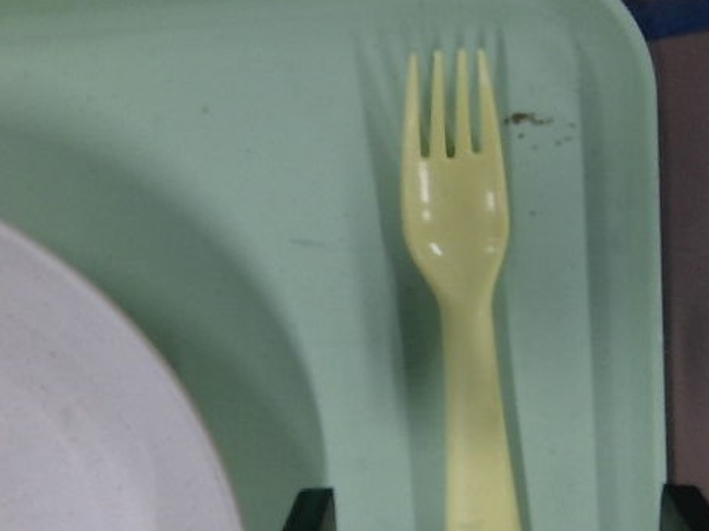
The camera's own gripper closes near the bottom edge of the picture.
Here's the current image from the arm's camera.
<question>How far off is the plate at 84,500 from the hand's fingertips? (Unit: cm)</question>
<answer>I estimate 10.4 centimeters.</answer>
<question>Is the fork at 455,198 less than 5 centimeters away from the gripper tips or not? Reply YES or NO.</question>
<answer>NO.</answer>
